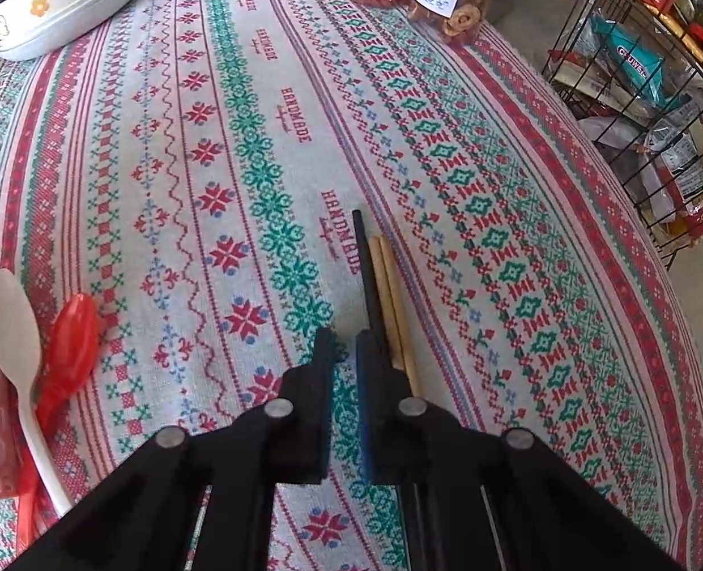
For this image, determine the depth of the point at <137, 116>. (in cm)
approximately 14.9 cm
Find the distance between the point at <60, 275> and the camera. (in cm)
approximately 11.9 cm
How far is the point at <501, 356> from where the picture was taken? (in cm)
approximately 13.5 cm
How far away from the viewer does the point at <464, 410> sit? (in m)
approximately 0.126 m
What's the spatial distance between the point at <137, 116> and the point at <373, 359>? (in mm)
approximately 176 mm
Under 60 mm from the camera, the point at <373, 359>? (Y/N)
N
